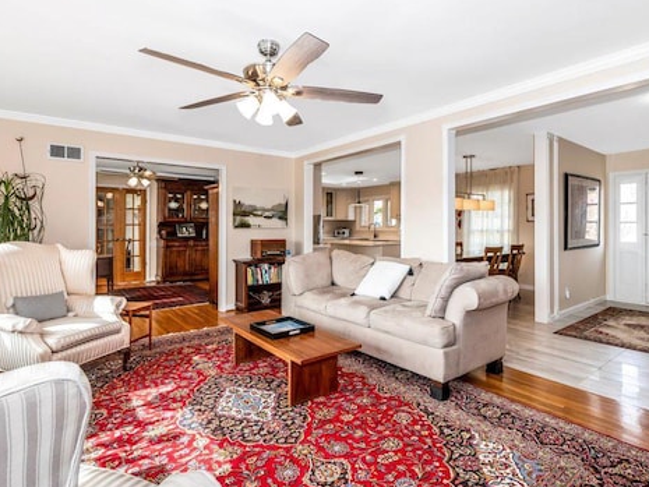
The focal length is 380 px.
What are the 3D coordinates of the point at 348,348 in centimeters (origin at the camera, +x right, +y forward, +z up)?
(17, 275, -75)

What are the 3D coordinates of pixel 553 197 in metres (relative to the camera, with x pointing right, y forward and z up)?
(3.03, 4.96, 0.61)

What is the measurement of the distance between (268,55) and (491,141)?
4103 mm

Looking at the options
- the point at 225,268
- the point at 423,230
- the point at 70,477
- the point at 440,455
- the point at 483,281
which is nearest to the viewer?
the point at 70,477

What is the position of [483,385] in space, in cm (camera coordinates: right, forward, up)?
(126, 302, -112)

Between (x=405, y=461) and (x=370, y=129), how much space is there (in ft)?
12.5

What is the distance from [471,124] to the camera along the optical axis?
12.3 feet

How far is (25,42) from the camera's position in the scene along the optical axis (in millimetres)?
2612

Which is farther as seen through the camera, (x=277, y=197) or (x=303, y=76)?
(x=277, y=197)

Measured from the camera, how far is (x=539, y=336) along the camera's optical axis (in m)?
4.28

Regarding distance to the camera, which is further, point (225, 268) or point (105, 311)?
point (225, 268)

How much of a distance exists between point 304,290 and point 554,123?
12.0 feet

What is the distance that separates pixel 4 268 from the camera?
317 centimetres

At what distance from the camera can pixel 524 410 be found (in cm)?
257

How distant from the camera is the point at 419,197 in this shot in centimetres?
420

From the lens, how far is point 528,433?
2.31 meters

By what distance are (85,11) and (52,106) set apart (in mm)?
2257

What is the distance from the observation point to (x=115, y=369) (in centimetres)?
336

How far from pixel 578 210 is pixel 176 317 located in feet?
19.5

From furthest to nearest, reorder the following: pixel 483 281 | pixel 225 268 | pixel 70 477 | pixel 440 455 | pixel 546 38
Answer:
pixel 225 268, pixel 483 281, pixel 546 38, pixel 440 455, pixel 70 477

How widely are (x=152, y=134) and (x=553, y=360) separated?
5.27 m

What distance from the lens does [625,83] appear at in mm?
2702

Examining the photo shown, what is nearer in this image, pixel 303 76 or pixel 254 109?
pixel 254 109
